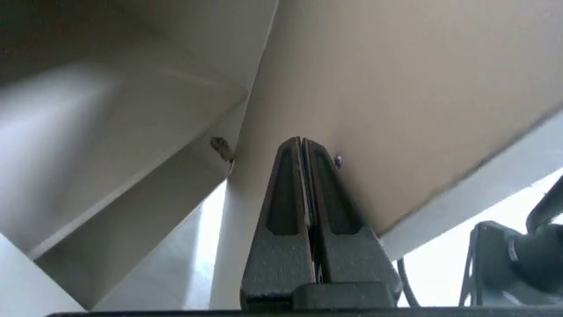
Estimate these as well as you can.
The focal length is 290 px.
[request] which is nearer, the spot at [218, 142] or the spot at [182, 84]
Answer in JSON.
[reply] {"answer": "spot at [182, 84]"}
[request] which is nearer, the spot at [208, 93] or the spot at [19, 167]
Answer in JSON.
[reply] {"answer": "spot at [19, 167]"}
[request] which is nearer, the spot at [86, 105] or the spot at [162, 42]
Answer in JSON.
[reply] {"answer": "spot at [86, 105]"}
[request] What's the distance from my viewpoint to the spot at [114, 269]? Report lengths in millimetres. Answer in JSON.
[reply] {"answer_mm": 519}
